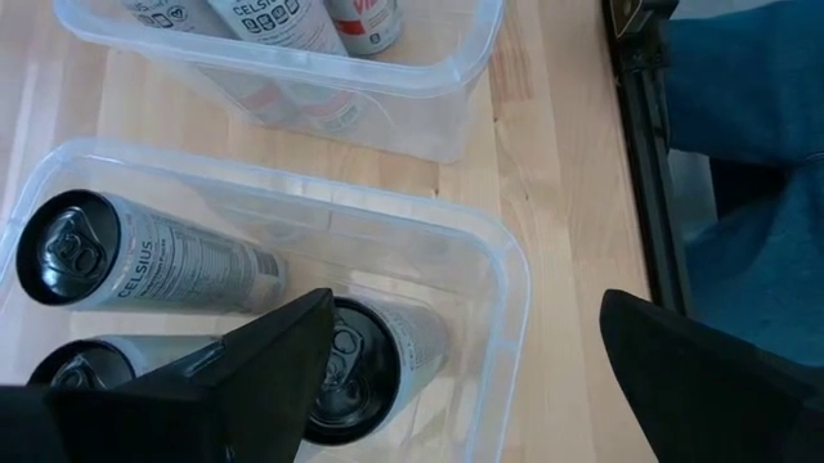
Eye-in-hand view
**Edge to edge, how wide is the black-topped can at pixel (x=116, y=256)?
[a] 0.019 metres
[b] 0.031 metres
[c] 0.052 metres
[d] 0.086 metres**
c

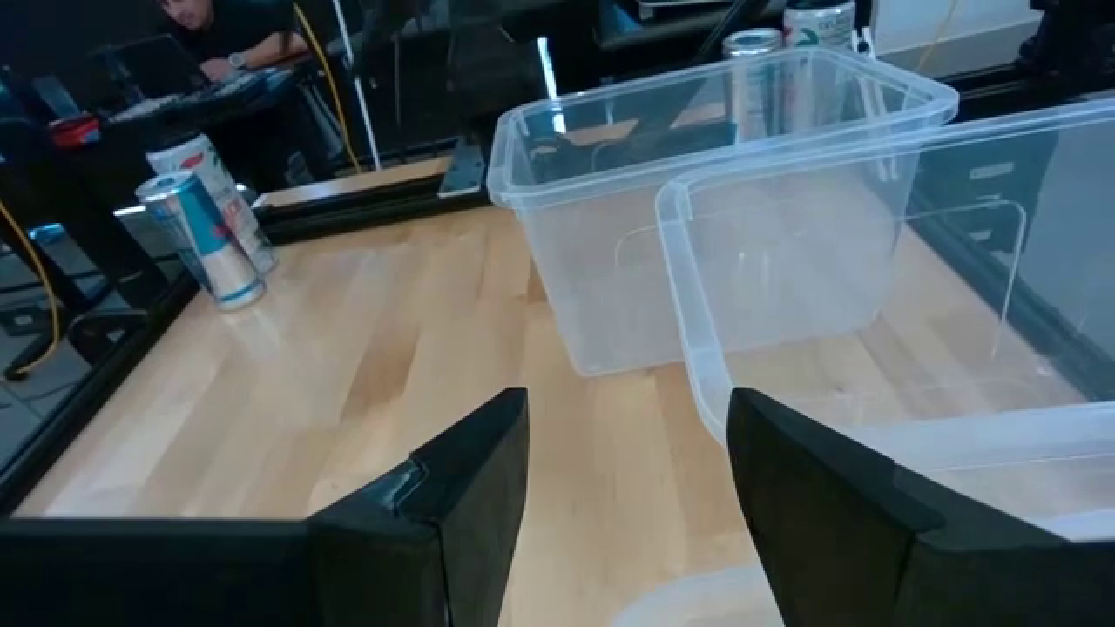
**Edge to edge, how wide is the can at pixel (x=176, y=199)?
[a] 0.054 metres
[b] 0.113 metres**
a

